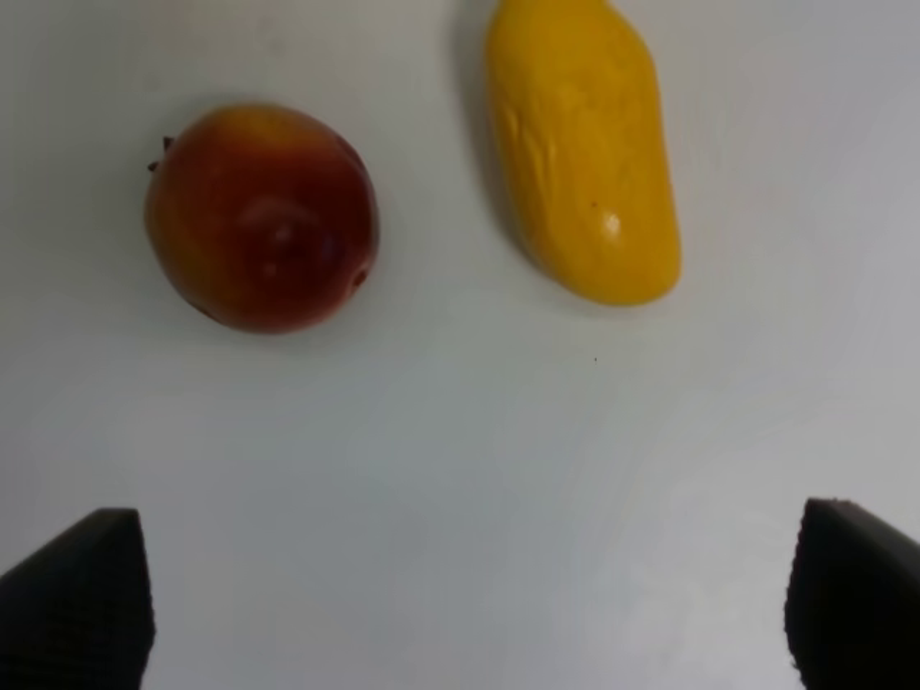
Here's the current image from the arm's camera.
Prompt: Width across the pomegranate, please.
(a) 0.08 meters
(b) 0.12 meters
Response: (a) 0.08 meters

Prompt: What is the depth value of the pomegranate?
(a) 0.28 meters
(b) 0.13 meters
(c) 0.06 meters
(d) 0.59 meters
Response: (a) 0.28 meters

